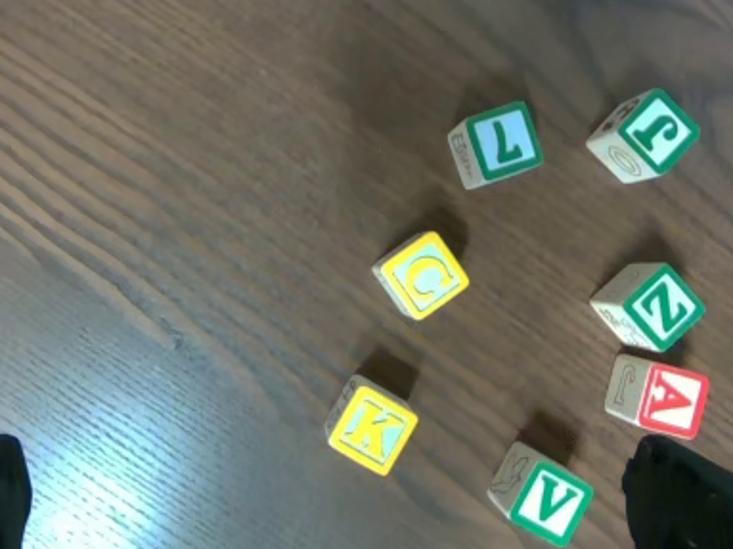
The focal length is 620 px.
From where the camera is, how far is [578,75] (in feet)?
1.049

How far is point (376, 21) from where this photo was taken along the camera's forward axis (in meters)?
0.306

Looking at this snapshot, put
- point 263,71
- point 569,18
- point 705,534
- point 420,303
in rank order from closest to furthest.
point 705,534 < point 420,303 < point 263,71 < point 569,18

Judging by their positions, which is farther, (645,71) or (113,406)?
(645,71)

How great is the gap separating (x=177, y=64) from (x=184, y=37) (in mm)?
14

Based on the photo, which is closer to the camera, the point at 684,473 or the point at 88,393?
the point at 684,473

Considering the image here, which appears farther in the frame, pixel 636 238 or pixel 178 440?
pixel 636 238

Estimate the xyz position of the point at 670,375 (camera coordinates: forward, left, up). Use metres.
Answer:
(0.292, -0.137, -0.046)

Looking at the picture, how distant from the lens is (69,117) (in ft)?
0.937

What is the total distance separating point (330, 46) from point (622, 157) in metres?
0.151

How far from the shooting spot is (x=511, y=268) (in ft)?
1.032

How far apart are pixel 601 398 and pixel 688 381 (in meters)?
0.042

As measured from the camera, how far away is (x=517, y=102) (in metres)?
0.304

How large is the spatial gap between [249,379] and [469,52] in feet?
0.640

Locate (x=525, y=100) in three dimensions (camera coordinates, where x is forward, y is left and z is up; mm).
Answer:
(316, -79, 88)

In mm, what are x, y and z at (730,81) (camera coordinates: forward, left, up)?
(331, -188, 101)

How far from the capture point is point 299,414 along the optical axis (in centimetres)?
30.0

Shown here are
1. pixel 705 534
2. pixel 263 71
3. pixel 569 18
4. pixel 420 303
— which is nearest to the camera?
pixel 705 534

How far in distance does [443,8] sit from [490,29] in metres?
0.026

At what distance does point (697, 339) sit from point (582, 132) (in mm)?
120

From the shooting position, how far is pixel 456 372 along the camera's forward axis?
0.311 m

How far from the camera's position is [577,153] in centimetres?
31.9

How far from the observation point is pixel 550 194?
0.317 m
